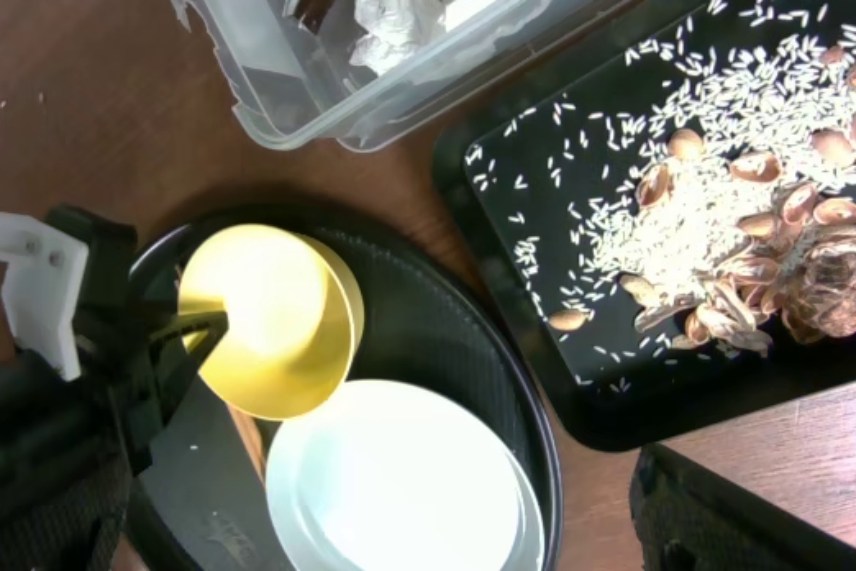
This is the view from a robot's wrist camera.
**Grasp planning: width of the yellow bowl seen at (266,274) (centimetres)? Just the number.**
11.4

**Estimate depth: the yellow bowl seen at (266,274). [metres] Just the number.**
0.348

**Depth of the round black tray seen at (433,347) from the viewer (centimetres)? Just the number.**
32.9

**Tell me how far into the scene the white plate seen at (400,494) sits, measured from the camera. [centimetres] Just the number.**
35.3

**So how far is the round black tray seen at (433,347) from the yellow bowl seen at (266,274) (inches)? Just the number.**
4.6

